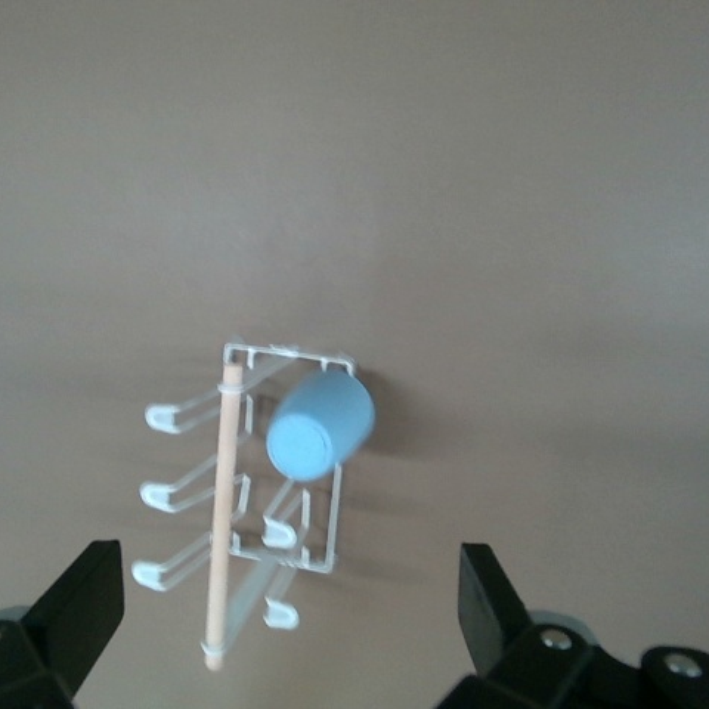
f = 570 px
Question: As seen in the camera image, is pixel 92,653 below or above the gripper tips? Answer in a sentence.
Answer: In the camera image, pixel 92,653 is below the gripper tips.

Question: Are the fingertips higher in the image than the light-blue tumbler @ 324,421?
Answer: No.

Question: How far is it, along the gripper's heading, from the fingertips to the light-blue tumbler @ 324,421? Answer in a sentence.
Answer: The approach depth from the fingertips to the light-blue tumbler @ 324,421 is about 10.5 in.

